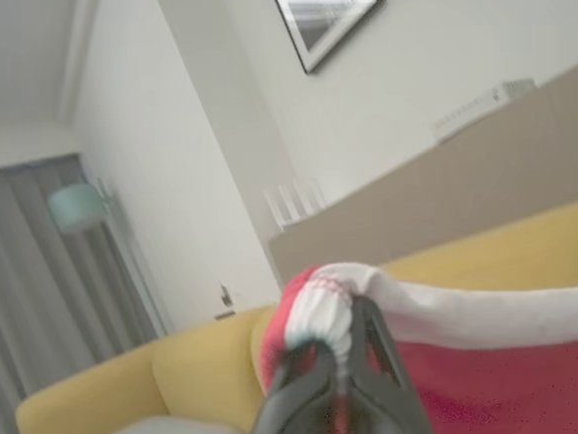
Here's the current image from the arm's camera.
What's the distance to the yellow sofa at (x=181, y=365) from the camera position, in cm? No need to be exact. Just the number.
201

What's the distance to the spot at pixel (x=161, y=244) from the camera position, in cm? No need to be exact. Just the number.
279

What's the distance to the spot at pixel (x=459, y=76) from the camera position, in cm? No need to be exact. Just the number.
130

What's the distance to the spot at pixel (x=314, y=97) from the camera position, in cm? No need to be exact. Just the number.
180

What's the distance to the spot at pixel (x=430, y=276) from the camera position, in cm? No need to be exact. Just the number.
83

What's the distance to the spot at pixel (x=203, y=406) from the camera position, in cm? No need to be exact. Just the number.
191

